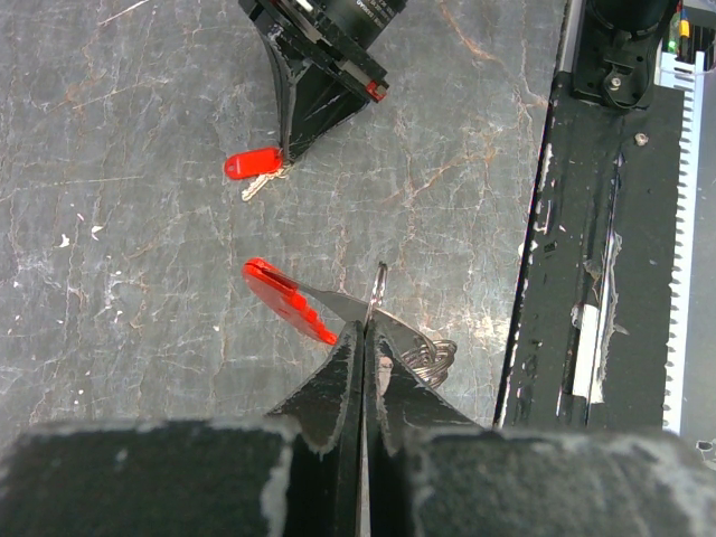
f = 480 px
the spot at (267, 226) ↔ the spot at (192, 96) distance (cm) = 14
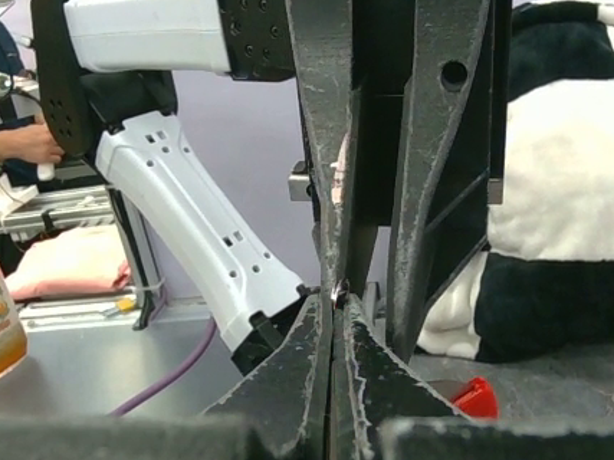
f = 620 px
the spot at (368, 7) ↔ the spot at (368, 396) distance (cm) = 14
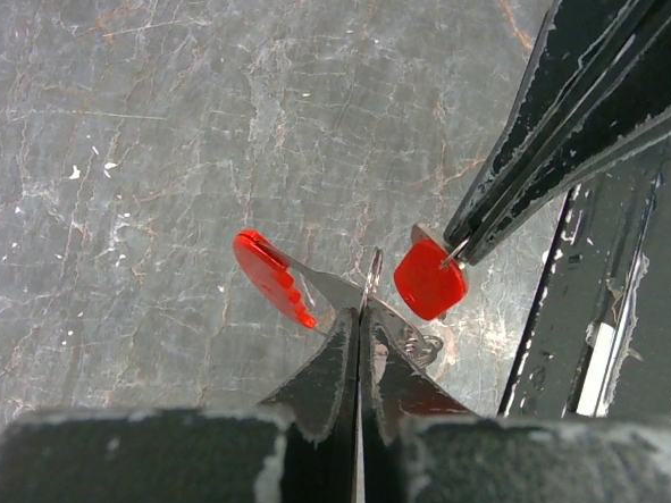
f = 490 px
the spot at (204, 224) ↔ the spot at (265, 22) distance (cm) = 18
